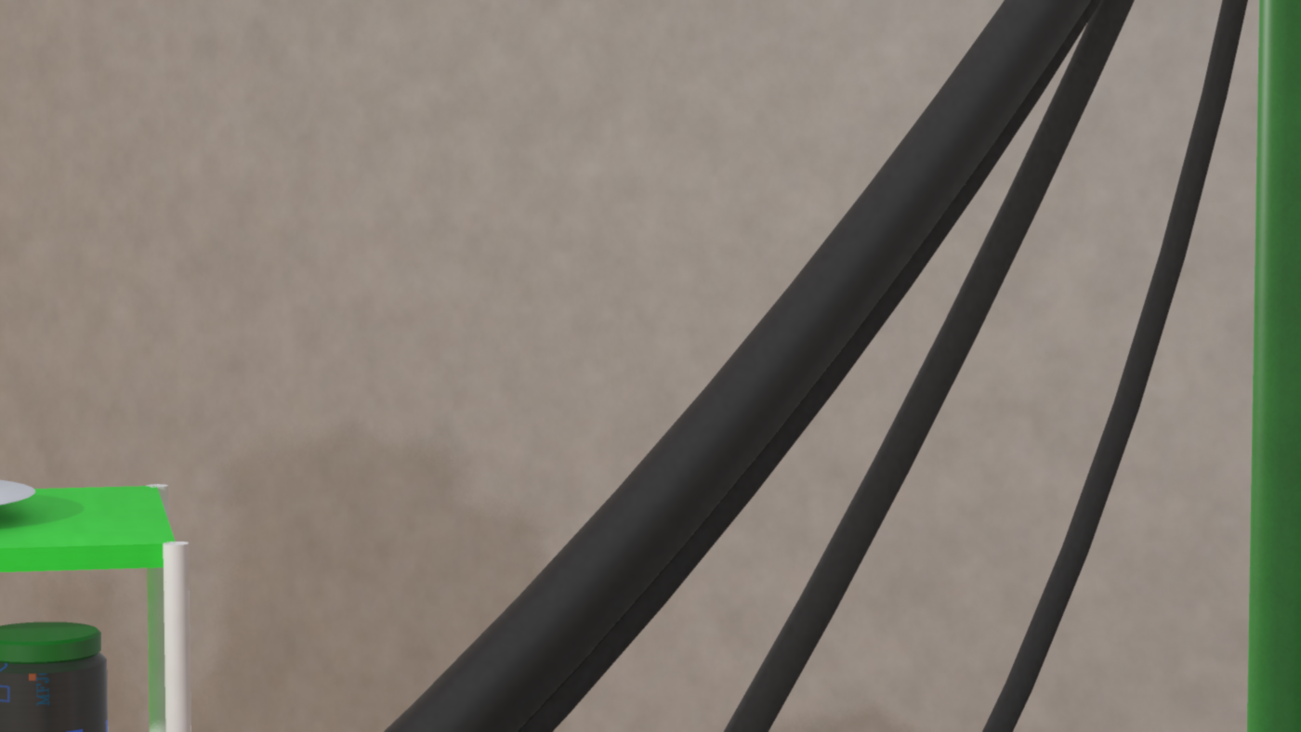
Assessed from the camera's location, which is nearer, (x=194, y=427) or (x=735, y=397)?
(x=735, y=397)

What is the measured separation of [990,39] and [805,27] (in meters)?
3.104

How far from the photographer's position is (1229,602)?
3.372m

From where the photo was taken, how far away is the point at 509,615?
41.8 cm

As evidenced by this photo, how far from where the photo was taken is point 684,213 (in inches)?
146.23

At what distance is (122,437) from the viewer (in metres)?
4.233

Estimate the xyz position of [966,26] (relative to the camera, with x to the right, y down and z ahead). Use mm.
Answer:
(341, -366, 3492)

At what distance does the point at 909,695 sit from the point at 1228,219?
65.4 centimetres

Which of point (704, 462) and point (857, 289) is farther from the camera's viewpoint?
point (857, 289)

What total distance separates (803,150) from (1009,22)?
3103 millimetres

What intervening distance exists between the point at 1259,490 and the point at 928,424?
6.00 inches

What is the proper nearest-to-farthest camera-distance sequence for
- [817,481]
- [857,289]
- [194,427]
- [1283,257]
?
1. [857,289]
2. [1283,257]
3. [817,481]
4. [194,427]

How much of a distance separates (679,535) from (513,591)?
136.54 inches

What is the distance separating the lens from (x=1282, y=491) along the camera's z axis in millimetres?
631

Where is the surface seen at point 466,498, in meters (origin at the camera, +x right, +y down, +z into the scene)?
(-0.222, 0.160, 3.922)

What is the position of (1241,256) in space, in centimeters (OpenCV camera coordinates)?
(60.8, -11.2, 333.5)

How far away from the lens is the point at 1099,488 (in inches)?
22.03

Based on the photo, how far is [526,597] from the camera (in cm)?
42.1

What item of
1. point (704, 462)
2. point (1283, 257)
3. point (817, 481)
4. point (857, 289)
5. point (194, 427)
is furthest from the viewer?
point (194, 427)

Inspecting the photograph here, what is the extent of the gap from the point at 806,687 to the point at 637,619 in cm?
325.9

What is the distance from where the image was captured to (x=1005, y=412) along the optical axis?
3502 millimetres

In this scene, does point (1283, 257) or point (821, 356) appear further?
point (1283, 257)

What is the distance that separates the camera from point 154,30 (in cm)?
414.6
